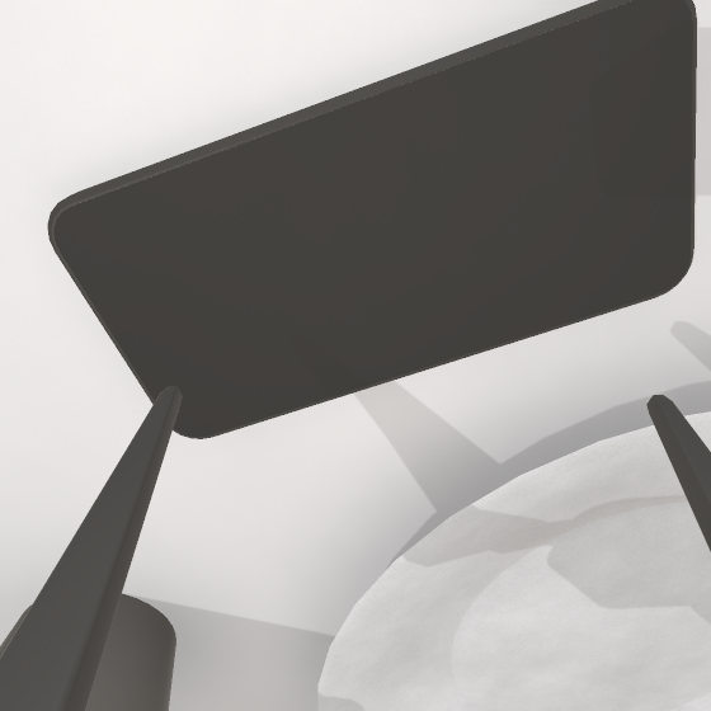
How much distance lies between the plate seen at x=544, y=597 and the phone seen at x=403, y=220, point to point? Close to 16.2 cm.
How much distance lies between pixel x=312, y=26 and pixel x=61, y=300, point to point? Close to 9.0 cm.
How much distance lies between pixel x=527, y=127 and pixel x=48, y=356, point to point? Close to 13.4 cm.
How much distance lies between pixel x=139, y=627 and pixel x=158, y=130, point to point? Close to 16.4 cm.
